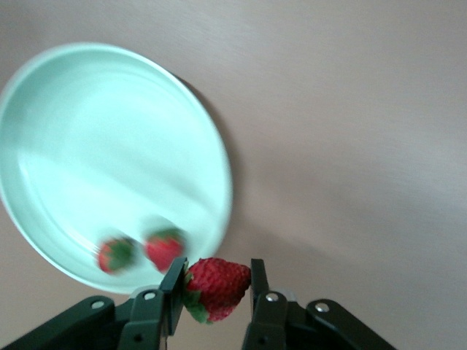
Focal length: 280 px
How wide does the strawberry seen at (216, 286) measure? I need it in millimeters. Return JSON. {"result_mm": 29}
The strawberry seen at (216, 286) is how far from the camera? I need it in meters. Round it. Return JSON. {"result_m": 0.13}
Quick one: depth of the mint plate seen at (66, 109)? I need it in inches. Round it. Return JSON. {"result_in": 9}
